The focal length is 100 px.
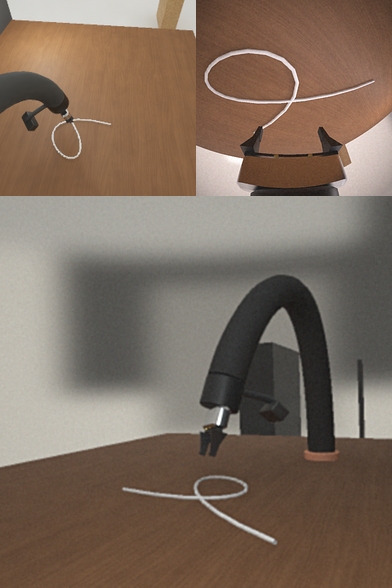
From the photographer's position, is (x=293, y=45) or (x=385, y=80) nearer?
(x=293, y=45)

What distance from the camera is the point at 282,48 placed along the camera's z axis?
0.408 feet

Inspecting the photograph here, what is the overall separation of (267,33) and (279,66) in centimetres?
5.3

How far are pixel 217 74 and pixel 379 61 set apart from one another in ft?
1.098

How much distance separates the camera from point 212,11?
59 millimetres

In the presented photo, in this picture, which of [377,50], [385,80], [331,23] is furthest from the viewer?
[385,80]

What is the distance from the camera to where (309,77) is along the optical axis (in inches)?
6.61

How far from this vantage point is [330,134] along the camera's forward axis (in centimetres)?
40.5

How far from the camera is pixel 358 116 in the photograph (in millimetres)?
345

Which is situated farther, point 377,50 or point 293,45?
point 377,50

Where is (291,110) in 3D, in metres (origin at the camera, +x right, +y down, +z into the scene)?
(-0.006, 0.027, 0.223)

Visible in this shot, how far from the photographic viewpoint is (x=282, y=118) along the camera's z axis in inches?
9.48

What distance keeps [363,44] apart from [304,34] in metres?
0.116

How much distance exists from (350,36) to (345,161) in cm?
262.5

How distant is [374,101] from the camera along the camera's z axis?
29.0cm

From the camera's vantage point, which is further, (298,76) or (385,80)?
(385,80)

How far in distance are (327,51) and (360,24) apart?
8.4cm

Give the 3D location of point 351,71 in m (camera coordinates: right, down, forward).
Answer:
(0.119, -0.052, 0.175)

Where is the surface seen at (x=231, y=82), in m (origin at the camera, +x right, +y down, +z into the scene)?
(-0.105, -0.027, 0.143)

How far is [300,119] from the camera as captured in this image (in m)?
0.259

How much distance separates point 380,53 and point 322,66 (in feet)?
0.515

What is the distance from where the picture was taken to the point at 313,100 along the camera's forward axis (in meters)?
0.213

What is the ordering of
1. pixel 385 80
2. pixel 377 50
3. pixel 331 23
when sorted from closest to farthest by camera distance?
pixel 331 23, pixel 377 50, pixel 385 80
